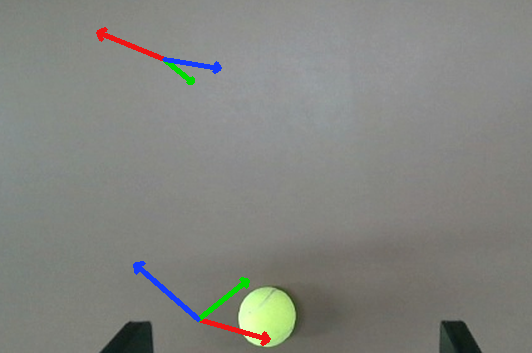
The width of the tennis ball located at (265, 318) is 6.8 cm.
